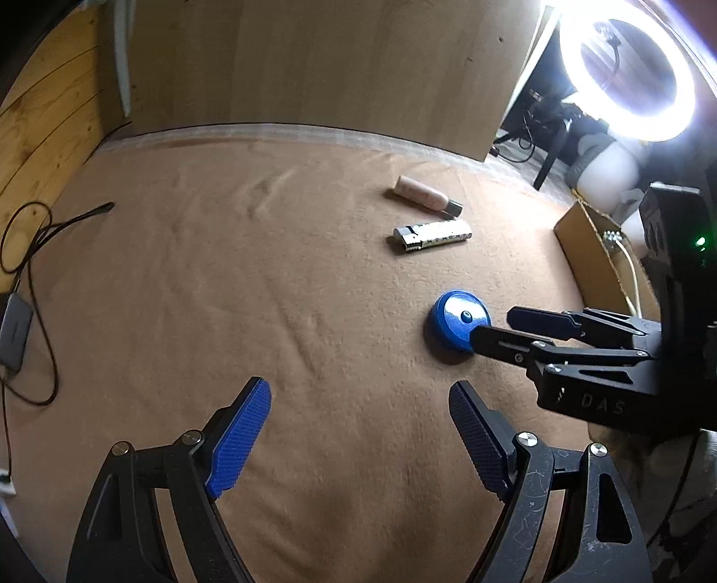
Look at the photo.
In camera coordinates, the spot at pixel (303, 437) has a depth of 14.9 cm.
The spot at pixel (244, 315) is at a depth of 17.6 cm.
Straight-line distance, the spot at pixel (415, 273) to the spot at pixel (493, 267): 9.1 cm.
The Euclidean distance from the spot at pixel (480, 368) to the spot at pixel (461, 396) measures 10.6 cm.
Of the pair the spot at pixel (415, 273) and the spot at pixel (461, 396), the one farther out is the spot at pixel (415, 273).
